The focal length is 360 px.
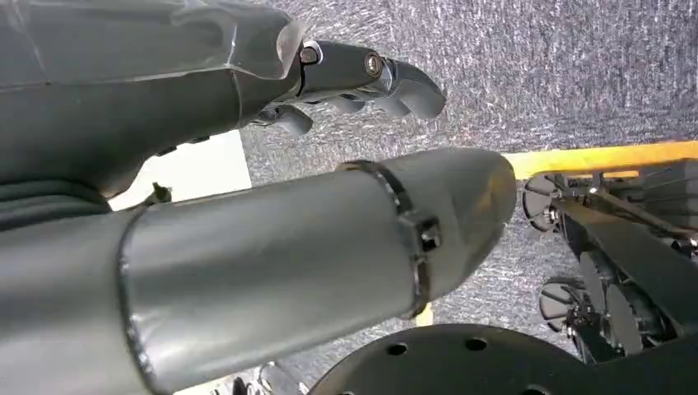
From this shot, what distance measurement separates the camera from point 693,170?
0.394 metres

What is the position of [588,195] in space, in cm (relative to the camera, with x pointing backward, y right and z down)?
(-43.7, 29.6, -0.6)

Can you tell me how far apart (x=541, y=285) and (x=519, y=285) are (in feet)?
0.108

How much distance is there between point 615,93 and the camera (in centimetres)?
43.0

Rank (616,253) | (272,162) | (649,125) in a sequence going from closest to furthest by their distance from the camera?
(616,253) → (649,125) → (272,162)

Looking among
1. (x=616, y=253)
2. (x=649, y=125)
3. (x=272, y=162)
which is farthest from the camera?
(x=272, y=162)

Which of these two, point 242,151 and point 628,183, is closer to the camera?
point 628,183

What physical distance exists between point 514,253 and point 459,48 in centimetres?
33.0

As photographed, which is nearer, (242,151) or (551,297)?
(551,297)

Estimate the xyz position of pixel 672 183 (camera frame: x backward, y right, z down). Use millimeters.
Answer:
(-406, 371, -19)

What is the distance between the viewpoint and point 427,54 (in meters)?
0.579

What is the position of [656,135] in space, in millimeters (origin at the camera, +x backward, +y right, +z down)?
(-414, 361, -76)

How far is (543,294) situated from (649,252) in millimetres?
314

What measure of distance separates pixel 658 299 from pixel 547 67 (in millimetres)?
362

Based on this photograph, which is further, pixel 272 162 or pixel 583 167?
pixel 272 162

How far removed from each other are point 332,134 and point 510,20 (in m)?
0.388

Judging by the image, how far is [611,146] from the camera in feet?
1.458

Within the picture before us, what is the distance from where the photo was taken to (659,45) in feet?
1.300

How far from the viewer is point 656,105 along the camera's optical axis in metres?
0.408

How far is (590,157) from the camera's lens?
18.13 inches

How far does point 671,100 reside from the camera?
0.400 metres

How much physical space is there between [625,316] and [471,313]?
425 millimetres

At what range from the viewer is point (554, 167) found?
0.492 metres
